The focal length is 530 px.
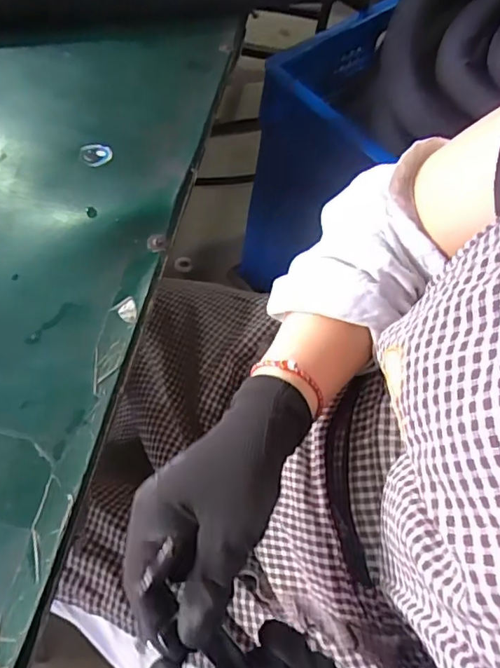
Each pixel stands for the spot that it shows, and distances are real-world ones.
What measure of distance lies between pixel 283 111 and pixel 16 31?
0.437 m

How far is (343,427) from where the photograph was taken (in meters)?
0.373

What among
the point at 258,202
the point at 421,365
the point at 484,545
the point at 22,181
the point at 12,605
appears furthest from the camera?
the point at 258,202

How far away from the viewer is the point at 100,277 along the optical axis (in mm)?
447

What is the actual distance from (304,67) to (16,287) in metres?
0.621

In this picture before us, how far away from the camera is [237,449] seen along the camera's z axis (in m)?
0.285

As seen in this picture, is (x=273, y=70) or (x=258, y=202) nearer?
(x=273, y=70)

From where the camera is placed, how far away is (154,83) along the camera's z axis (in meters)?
0.591

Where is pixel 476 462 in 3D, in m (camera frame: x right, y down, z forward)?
(0.087, 0.050, 0.214)

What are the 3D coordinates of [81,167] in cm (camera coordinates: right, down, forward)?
(-16.5, -16.3, 50.8)

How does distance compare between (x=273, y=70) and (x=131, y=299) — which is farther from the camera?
(x=273, y=70)

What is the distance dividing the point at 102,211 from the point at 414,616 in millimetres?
391

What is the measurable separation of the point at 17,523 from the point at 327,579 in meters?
0.210

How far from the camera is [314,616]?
372 mm

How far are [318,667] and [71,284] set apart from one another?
327 mm

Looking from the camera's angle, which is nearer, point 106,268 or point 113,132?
point 106,268

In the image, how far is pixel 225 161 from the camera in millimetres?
1684

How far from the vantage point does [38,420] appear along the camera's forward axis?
37.5 cm

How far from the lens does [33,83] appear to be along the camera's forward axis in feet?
1.831

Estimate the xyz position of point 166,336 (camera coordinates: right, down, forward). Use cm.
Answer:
(-9.6, 0.3, 59.9)

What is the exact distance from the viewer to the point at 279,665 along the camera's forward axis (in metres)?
0.271

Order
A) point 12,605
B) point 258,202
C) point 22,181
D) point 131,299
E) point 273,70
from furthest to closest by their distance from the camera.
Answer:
1. point 258,202
2. point 273,70
3. point 22,181
4. point 131,299
5. point 12,605

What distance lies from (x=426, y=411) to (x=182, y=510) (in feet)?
0.428
